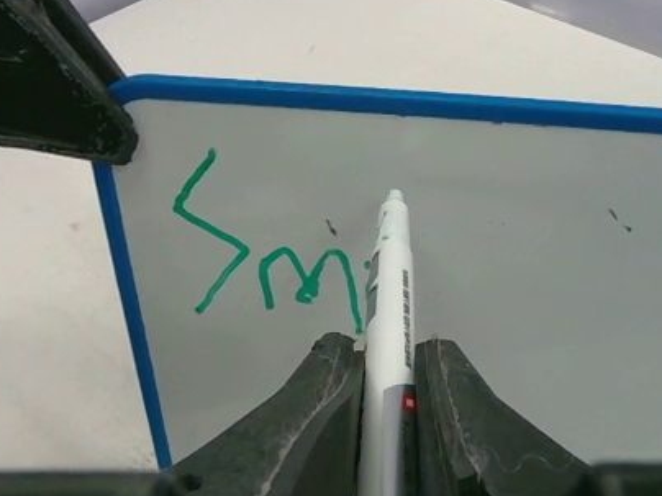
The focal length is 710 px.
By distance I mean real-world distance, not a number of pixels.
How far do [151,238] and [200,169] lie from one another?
32 millimetres

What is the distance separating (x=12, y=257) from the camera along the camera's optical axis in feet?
1.562

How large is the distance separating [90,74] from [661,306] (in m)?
0.179

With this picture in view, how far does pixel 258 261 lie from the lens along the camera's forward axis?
229mm

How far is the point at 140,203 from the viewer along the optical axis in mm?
225

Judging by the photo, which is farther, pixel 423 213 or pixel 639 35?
pixel 639 35

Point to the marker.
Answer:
(385, 284)

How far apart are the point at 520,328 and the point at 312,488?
16.2 cm

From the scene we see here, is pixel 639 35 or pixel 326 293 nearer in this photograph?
pixel 326 293

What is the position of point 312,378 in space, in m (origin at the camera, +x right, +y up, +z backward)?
(-0.003, -0.021, -0.113)

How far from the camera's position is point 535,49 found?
0.632m

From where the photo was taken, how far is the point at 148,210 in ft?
0.740

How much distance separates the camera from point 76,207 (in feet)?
1.668

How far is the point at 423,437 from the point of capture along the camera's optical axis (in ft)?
0.339

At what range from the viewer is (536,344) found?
0.741 ft

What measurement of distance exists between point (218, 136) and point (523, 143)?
86 mm

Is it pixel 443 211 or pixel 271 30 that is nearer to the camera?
pixel 443 211

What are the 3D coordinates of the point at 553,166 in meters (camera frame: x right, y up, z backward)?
(0.062, 0.023, -0.193)
